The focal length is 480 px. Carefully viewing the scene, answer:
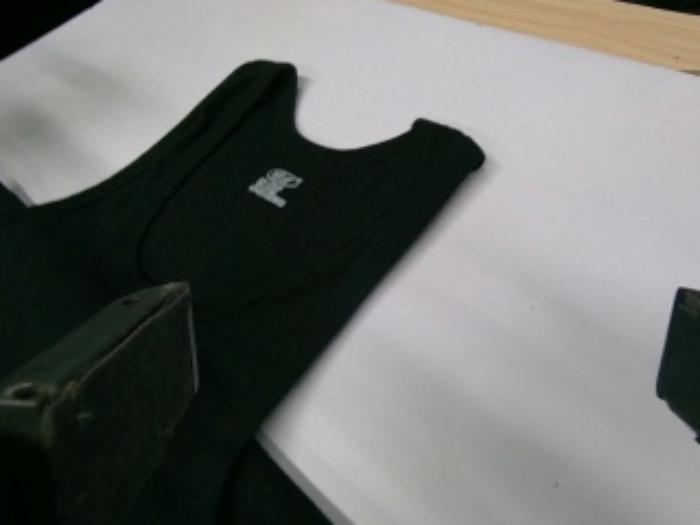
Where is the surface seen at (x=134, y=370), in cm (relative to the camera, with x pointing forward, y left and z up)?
(6.5, 2.9, -1.5)

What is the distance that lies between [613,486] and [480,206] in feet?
0.46

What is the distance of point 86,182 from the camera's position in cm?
34.2

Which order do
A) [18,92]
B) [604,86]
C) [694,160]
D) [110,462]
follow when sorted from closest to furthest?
[110,462] → [694,160] → [604,86] → [18,92]

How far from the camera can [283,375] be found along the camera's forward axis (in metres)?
0.21

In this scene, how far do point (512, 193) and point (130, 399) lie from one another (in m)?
0.22

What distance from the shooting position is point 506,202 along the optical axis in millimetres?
243

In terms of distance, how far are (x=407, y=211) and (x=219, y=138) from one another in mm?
152

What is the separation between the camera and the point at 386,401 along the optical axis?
0.654 ft

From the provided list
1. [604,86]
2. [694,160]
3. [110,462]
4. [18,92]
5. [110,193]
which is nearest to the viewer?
[110,462]

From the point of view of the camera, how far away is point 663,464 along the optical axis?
0.16m

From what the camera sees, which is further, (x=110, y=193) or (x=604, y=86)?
(x=110, y=193)

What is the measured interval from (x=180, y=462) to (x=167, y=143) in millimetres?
222

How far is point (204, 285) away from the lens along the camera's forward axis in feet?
0.84

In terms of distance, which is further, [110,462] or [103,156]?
[103,156]

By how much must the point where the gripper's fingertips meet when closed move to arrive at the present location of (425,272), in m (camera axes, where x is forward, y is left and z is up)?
(0.120, -0.022, 0.002)

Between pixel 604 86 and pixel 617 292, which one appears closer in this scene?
pixel 617 292

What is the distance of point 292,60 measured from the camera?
0.37 m

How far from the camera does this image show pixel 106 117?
1.273 feet

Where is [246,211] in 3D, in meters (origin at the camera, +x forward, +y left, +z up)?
(0.282, 0.060, 0.030)

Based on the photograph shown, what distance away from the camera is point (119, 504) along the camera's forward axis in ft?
0.20

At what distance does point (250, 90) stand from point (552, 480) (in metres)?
0.31

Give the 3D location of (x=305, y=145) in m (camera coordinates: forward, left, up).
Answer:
(0.303, 0.028, 0.074)

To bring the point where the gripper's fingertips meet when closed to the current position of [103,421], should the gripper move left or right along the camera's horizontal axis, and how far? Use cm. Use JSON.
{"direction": "left", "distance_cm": 4.5}

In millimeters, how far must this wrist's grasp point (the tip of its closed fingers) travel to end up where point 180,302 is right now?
56

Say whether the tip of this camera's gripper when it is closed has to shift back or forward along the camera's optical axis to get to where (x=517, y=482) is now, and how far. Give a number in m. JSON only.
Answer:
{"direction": "forward", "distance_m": 0.058}

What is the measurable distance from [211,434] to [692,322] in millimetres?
184
